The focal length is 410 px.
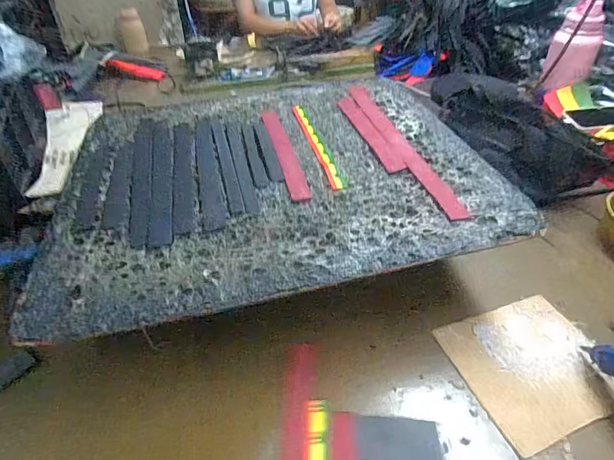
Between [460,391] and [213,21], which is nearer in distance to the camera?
[460,391]

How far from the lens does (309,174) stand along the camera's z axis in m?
0.555

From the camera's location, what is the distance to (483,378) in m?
0.468

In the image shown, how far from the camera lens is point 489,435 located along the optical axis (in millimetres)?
419

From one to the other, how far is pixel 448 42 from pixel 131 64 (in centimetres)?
87.6

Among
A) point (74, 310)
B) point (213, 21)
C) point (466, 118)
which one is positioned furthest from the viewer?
point (213, 21)

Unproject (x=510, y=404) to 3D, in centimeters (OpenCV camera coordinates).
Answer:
(22.0, 18.9, 44.5)

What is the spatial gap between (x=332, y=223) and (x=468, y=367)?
0.231 m

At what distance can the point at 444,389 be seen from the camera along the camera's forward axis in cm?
45.4

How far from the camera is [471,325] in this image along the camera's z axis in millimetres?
519

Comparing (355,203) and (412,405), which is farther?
(355,203)

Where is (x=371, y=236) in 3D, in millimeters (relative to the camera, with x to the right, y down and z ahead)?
(71, 7, 450)

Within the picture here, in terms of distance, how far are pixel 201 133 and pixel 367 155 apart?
275mm

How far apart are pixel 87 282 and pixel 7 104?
436mm

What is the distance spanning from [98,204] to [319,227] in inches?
11.70

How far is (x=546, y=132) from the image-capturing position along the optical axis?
0.682 meters

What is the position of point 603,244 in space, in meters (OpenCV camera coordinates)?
(0.449, 0.023, 0.623)

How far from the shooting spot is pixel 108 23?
4.385ft

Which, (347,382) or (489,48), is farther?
(489,48)

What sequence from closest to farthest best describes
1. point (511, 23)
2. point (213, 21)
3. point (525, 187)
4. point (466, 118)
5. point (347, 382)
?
point (347, 382) → point (525, 187) → point (466, 118) → point (511, 23) → point (213, 21)

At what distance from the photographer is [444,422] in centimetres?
42.7

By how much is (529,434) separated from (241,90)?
1015 mm

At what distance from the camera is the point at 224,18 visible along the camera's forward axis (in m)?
2.359
